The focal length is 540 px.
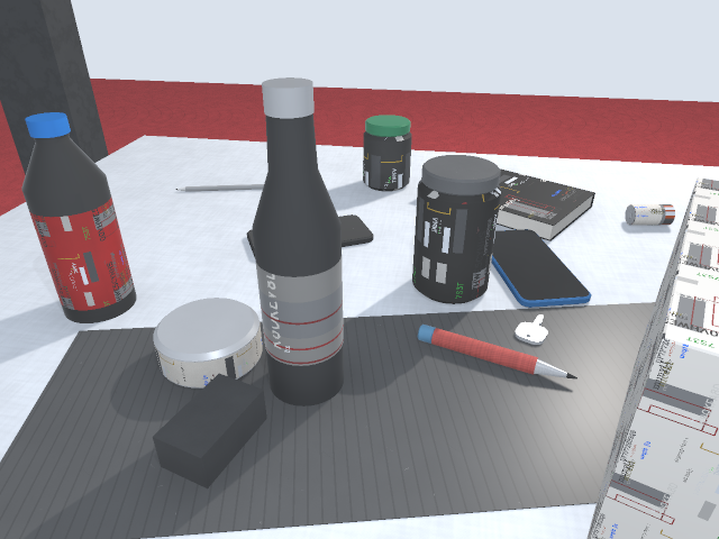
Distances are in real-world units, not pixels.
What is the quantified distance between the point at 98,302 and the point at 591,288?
19.02 inches

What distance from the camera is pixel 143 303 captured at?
1.733 ft

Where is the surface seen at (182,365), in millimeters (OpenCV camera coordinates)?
(-135, 73, 409)

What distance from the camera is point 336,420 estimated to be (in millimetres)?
395

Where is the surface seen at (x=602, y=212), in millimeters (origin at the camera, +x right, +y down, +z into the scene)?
(324, -75, 713)

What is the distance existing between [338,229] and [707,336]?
215 mm

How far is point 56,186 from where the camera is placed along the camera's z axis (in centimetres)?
43.6

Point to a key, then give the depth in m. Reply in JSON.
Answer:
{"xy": [531, 331], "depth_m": 0.482}

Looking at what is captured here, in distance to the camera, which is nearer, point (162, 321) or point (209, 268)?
point (162, 321)

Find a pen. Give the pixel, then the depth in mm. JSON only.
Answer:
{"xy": [221, 188], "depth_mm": 775}

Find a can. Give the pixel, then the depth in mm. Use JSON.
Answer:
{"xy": [208, 341], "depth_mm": 419}

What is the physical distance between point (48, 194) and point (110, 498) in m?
0.246

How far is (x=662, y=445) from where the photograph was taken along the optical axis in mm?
234

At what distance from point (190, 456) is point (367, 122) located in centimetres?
53.3

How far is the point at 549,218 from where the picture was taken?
648mm

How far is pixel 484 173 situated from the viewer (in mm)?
474

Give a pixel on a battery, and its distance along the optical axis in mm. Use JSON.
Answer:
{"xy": [649, 215], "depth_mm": 664}

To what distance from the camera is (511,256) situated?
1.942ft

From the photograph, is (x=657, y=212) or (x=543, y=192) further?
(x=543, y=192)

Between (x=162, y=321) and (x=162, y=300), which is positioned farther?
(x=162, y=300)

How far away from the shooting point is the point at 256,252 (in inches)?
14.05
